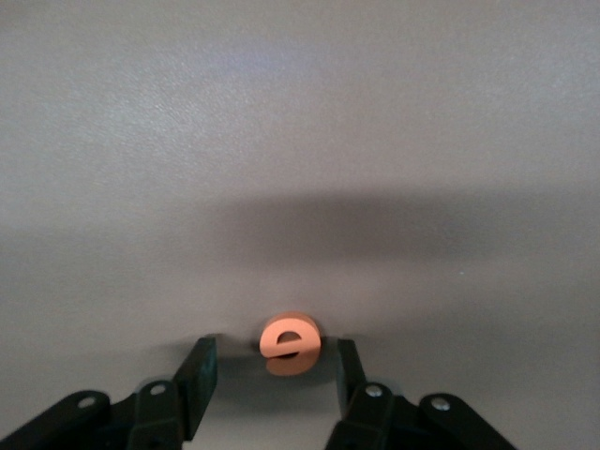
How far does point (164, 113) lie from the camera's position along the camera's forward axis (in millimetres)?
144

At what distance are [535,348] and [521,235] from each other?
0.052m

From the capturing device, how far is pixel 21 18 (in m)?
0.139

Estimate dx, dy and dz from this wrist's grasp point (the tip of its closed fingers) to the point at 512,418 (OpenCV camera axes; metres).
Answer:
(0.108, 0.029, 0.002)

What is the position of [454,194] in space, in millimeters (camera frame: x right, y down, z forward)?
(63, -13, 151)

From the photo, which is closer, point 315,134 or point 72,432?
point 72,432

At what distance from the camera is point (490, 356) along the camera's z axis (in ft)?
0.529

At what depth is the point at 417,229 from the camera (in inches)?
6.00

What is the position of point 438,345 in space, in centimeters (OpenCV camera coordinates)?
(6.0, 5.3, 16.0)

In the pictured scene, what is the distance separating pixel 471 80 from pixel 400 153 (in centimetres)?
4.0

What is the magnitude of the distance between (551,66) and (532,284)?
9.0 centimetres

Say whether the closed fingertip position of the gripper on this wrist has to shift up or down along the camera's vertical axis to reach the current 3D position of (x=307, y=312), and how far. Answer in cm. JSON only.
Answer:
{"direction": "up", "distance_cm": 2.2}

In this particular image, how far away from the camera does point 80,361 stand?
6.26 inches

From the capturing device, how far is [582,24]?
0.465ft

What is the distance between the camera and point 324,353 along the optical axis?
0.160m

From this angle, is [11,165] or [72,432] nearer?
[72,432]

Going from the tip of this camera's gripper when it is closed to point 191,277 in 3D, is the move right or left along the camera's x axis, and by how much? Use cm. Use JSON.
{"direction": "left", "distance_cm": 3.6}

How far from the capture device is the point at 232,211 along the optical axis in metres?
0.150

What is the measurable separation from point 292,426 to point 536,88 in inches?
7.01

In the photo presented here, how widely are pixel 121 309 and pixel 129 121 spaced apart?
3.13 inches

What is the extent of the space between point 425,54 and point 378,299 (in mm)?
102

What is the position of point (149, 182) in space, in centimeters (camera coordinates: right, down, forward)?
(-6.3, -1.8, 14.8)

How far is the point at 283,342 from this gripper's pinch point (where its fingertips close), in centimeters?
1.8

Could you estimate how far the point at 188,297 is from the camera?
0.155 m
